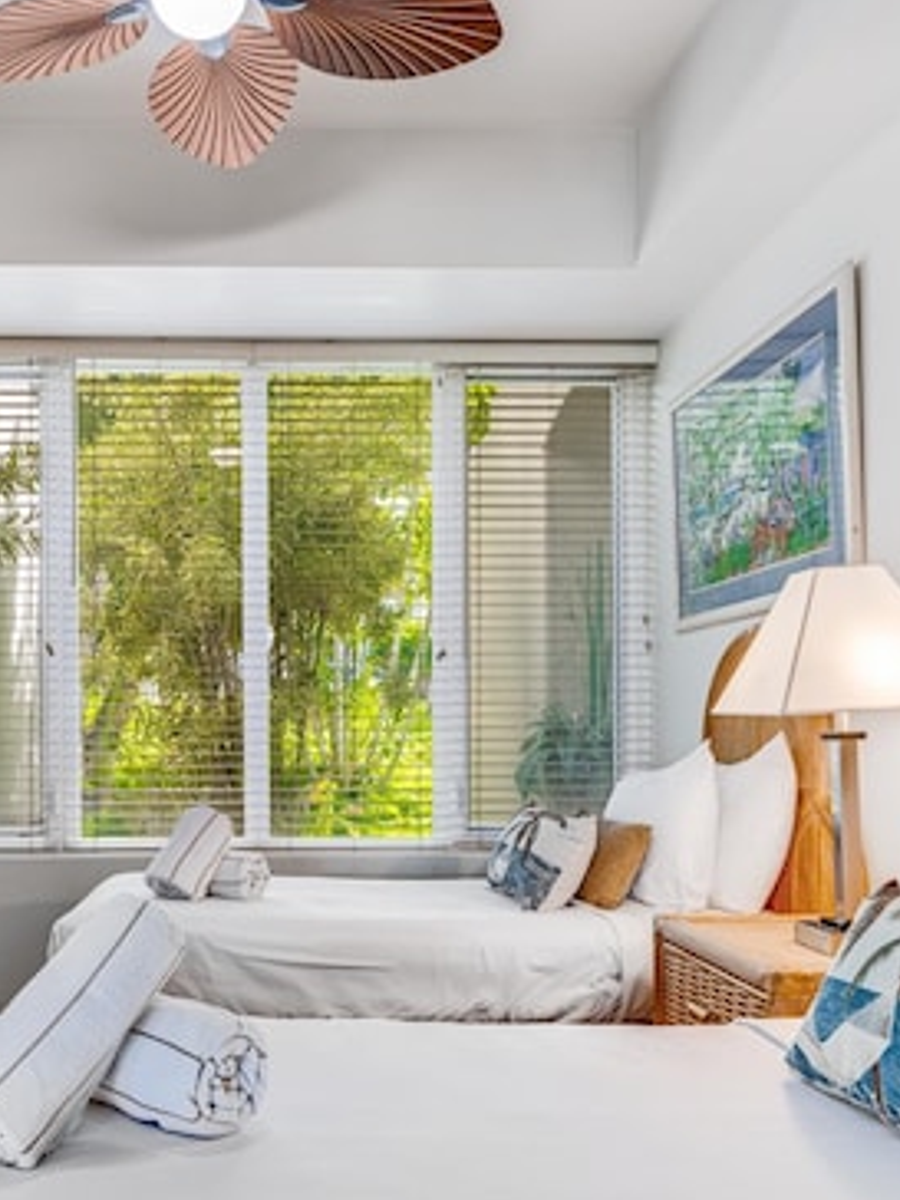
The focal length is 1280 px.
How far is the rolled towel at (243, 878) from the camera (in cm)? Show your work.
Edges: (213, 875), (272, 875)
True span: about 17.7 cm
Span in pixels = 272 - 213 = 59 px
Depth = focal length * true span / span in pixels = 1280 * 17.7 / 59 = 384.0 cm
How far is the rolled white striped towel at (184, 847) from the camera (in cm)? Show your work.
Edges: (220, 810), (162, 898)
True span: about 31.3 cm
Span in pixels = sqrt((220 - 162)^2 + (898 - 810)^2) = 105 px
Depth = focal length * true span / span in pixels = 1280 * 31.3 / 105 = 381.6 cm
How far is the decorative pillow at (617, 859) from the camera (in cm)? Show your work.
Edges: (628, 822), (600, 909)
True span: about 25.5 cm
Span in pixels = sqrt((628 - 600)^2 + (909 - 822)^2) = 91 px
Depth = focal length * true span / span in pixels = 1280 * 25.5 / 91 = 358.7 cm
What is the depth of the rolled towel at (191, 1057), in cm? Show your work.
Edges: (124, 1040), (258, 1107)
True span: about 19.1 cm
Span in pixels = sqrt((258 - 124)^2 + (1107 - 1040)^2) = 150 px
Depth = focal length * true span / span in pixels = 1280 * 19.1 / 150 = 163.0 cm
